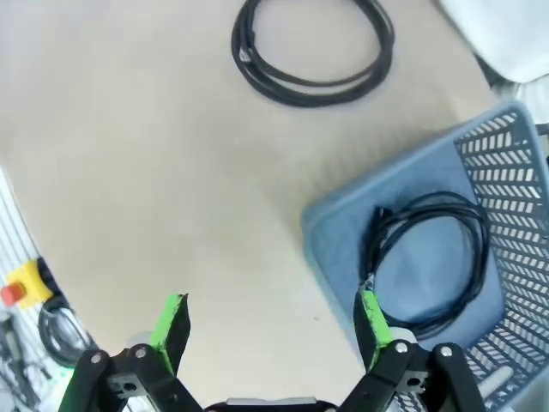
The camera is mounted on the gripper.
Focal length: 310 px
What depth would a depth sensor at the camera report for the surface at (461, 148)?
29.8 cm

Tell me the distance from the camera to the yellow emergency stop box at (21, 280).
40.1 cm

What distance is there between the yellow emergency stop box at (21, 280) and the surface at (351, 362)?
54.2 cm

